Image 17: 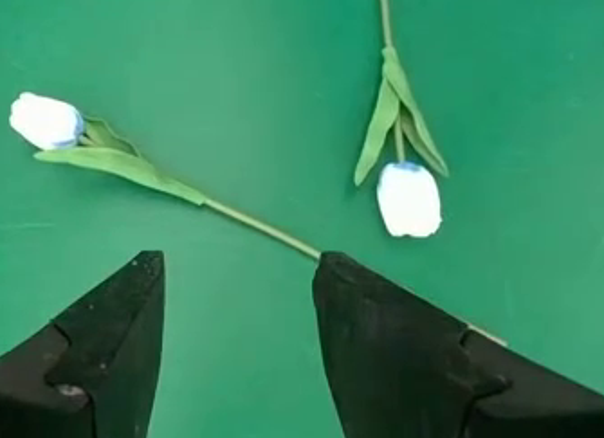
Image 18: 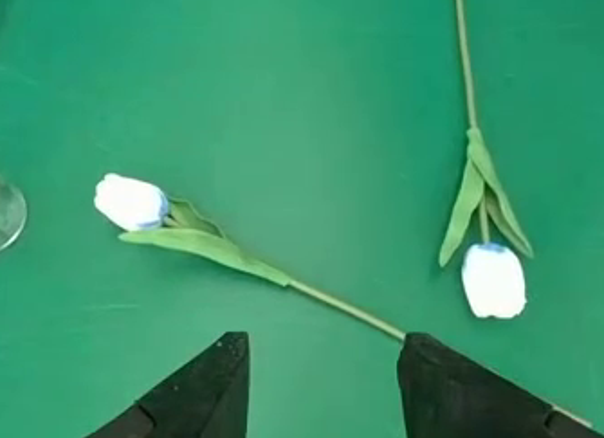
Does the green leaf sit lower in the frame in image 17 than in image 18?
no
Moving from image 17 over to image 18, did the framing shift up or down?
up
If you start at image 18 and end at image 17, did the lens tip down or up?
down
